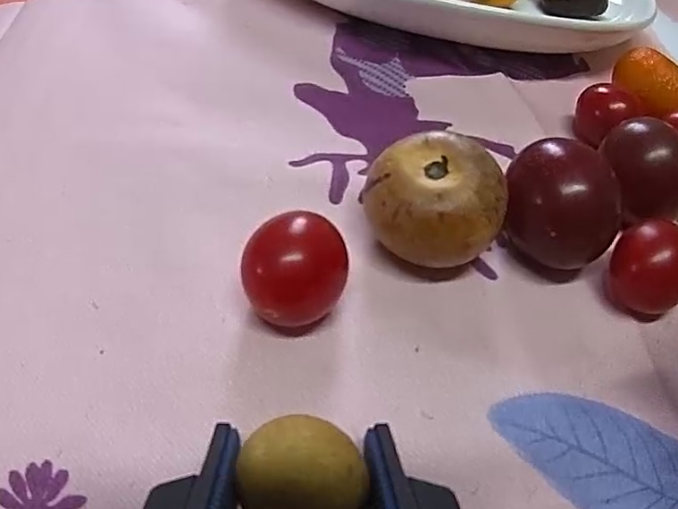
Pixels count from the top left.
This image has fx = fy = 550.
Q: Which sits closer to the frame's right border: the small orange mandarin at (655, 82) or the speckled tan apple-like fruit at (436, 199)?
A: The small orange mandarin.
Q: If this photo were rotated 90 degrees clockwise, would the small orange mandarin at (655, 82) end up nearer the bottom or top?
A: Bottom.
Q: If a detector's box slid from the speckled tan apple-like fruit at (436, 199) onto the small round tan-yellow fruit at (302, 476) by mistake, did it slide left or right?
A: Left.
